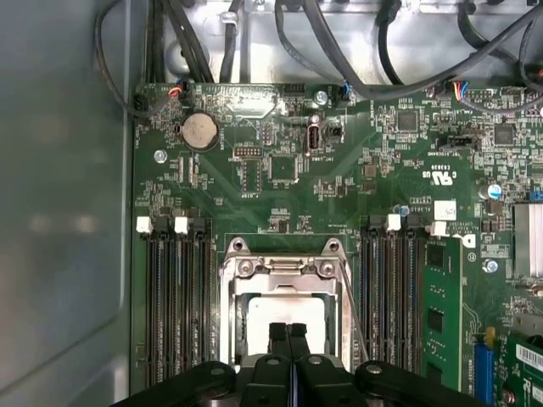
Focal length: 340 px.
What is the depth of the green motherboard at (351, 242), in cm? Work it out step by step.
Actual size ≈ 22.8 cm
Opposite edges: (133, 235), (536, 248)
Size in the image = sqrt((536 - 133)^2 + (248 - 235)^2) = 403 px
Depth = focal length * actual size / size in the image = 340 * 22.8 / 403 = 19.2 cm
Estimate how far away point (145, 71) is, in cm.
21.1
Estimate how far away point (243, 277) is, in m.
0.191
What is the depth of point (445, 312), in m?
0.171
